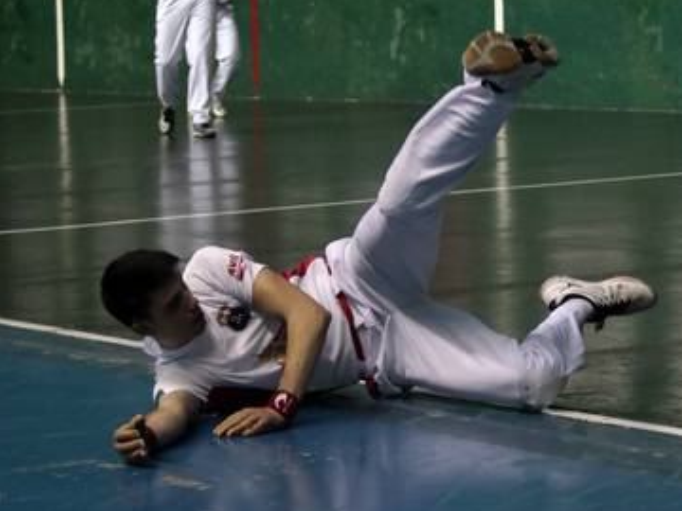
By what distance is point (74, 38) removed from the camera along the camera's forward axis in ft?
72.9

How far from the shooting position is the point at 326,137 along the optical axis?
15.5 meters

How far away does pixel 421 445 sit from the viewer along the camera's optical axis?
5.49 metres

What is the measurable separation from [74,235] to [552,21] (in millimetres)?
8443

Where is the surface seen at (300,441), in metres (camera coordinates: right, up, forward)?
(-0.10, -0.46, 5.61)

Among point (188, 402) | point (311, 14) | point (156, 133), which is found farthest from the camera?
point (311, 14)

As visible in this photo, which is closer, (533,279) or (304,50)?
(533,279)

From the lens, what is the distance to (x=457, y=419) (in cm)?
579

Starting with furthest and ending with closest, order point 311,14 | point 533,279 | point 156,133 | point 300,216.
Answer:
point 311,14 > point 156,133 > point 300,216 > point 533,279

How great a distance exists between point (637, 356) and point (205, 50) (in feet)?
33.3

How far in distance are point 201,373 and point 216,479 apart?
53 centimetres

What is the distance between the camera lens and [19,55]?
22.9 meters

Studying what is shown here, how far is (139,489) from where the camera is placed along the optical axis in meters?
5.15

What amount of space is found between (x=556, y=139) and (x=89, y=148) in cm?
308

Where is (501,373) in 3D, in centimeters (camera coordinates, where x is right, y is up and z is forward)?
(41, -30, 576)

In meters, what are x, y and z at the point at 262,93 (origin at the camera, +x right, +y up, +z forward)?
(-0.71, 1.46, 20.48)

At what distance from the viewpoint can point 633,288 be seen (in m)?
6.17

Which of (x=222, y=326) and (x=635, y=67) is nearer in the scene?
(x=222, y=326)

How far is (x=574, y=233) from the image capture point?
9.49 metres

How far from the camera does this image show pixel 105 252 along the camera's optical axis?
9.34 meters

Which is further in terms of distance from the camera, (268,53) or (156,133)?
(268,53)

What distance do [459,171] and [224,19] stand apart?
12.1 meters

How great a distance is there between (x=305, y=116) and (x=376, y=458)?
12.5 metres
